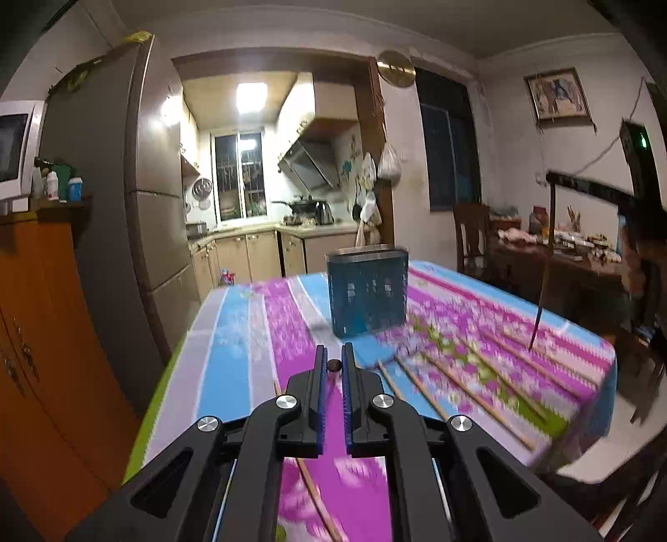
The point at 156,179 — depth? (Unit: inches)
Roughly 31 in from the viewpoint.

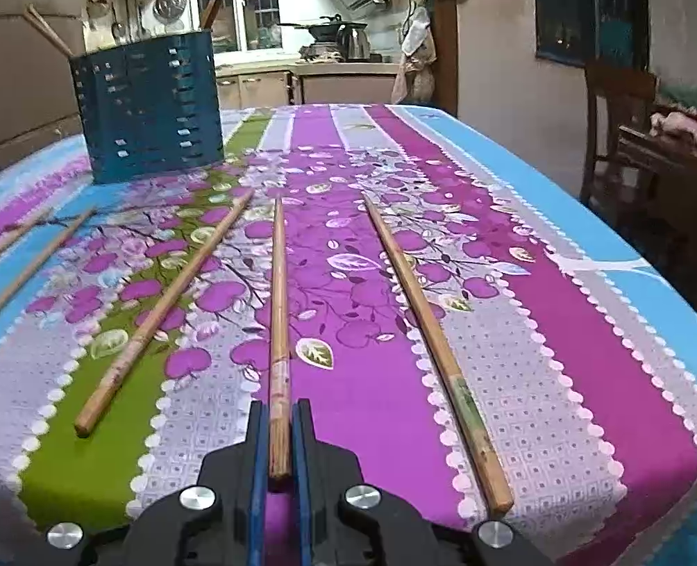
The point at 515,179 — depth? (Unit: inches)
Roughly 15 in from the viewpoint.

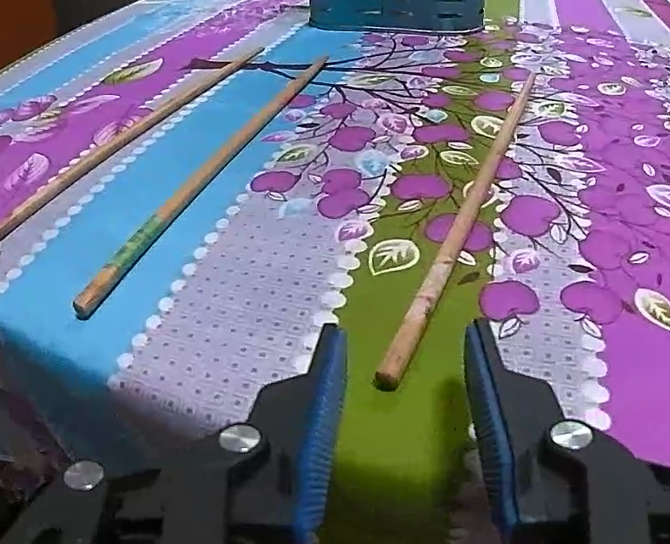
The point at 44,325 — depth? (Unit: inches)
Roughly 6 in from the viewpoint.

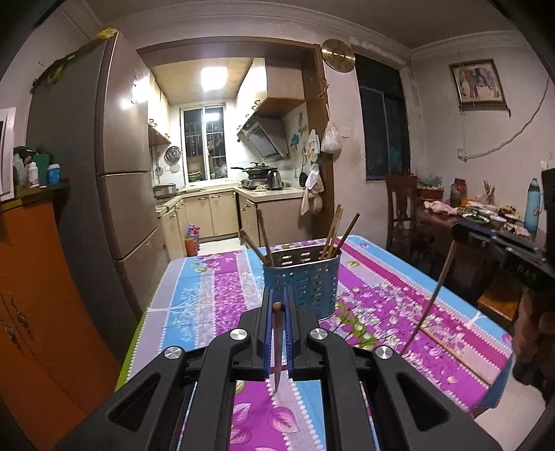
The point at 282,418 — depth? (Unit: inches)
Roughly 9 in from the viewpoint.

